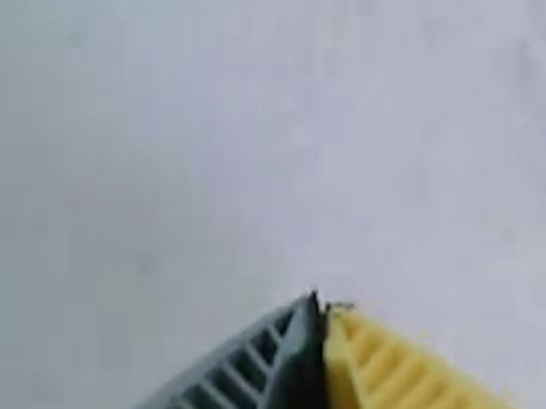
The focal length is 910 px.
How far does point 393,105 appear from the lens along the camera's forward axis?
23.2 centimetres

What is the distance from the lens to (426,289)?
0.708ft

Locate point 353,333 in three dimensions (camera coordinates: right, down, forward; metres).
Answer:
(0.010, 0.017, 0.116)

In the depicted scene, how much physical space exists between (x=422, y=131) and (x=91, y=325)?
9.7cm

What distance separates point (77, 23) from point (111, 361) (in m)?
0.098

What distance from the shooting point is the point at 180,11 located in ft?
0.850

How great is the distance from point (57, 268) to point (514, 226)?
0.118 metres

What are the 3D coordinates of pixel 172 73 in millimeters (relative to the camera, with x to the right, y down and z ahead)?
(-27, -36, 254)

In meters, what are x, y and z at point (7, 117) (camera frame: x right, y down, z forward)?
(-0.073, -0.024, 0.265)

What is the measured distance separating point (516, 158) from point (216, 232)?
0.078 meters

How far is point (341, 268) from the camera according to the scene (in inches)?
8.81

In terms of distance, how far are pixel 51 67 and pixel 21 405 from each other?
93mm

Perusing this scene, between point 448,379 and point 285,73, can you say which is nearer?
point 448,379

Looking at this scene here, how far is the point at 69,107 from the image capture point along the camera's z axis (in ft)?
0.855

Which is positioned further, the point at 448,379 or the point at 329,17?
the point at 329,17

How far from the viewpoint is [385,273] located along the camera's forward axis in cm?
22.0

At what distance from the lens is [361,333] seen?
116 mm

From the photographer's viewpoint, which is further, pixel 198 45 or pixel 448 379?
pixel 198 45

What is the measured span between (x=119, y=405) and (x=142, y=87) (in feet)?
0.279

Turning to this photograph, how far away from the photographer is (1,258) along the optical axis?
0.825 feet

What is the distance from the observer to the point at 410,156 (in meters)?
0.227
